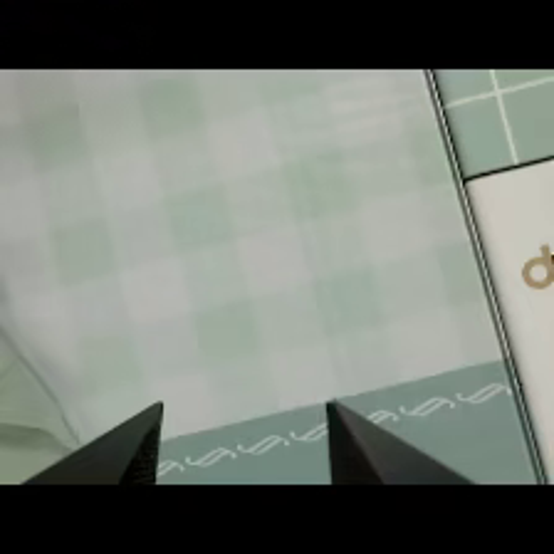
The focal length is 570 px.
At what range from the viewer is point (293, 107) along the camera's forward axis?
1.192 ft

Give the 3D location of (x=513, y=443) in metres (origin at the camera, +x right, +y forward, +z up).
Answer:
(0.167, 0.348, -0.083)

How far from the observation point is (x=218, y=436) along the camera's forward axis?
37.1 cm

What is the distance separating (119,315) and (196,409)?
3.17 inches

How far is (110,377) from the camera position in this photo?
37.8cm

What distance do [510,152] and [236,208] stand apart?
0.17 m

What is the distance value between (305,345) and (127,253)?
0.433 feet

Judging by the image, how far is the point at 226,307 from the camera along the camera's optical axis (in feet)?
1.22

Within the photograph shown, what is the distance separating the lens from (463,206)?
353 millimetres

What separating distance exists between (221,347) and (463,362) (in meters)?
0.15

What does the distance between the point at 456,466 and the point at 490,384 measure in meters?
0.06

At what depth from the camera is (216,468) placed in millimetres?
371

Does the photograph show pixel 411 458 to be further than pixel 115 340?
No

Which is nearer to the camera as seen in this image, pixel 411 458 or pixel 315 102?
pixel 411 458

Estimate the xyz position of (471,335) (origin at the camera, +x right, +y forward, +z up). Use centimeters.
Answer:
(14.3, 35.3, -1.7)

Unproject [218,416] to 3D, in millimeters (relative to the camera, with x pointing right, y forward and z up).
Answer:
(-14, 371, -71)

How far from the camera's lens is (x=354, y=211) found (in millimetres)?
360

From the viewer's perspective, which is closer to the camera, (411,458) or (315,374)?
(411,458)

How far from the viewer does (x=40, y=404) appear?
15.02 inches

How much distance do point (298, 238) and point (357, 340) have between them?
75mm

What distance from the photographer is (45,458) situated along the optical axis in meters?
0.38
